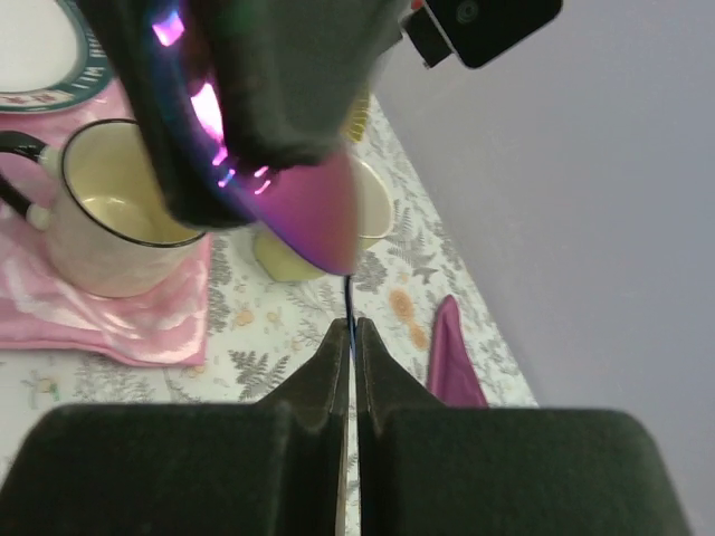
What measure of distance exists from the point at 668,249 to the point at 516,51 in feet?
1.013

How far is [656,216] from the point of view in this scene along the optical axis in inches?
19.78

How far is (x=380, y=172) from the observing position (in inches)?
23.70

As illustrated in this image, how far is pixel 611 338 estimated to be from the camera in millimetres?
555

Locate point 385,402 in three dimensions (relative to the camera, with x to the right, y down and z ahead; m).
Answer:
(0.005, 0.023, 0.079)

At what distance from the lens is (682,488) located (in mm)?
537

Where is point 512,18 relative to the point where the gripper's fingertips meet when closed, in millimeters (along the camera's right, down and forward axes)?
(60, -116, 17)

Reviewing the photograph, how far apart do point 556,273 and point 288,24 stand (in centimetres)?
59.7

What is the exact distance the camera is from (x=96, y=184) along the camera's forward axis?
30.0cm

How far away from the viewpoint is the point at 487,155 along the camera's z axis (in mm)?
616

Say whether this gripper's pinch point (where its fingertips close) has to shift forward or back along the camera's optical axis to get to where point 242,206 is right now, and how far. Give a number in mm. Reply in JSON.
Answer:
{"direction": "back", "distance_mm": 83}

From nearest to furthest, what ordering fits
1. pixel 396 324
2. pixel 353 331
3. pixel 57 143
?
pixel 353 331
pixel 57 143
pixel 396 324

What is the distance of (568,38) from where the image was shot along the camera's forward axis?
1.728 ft

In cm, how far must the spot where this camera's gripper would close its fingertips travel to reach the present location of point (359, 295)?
31.7

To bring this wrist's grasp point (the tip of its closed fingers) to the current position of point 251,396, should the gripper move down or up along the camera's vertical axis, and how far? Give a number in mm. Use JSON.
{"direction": "down", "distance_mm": 76}

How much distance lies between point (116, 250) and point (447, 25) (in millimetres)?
202

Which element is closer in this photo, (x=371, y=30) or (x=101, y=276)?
(x=371, y=30)

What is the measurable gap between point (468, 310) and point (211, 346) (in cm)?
37.2

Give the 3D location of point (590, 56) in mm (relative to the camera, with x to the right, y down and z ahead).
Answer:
(276, -257, 515)

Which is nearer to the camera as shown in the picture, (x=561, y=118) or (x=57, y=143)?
(x=57, y=143)

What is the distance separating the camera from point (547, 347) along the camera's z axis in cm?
60.9

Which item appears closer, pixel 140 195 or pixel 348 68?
pixel 348 68

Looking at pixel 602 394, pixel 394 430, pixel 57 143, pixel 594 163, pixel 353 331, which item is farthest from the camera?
pixel 602 394

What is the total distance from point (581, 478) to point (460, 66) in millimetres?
674

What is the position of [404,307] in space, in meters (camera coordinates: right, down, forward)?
(0.054, 0.040, 0.510)

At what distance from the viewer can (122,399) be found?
0.913 ft

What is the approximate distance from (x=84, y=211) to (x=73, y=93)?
0.522 ft
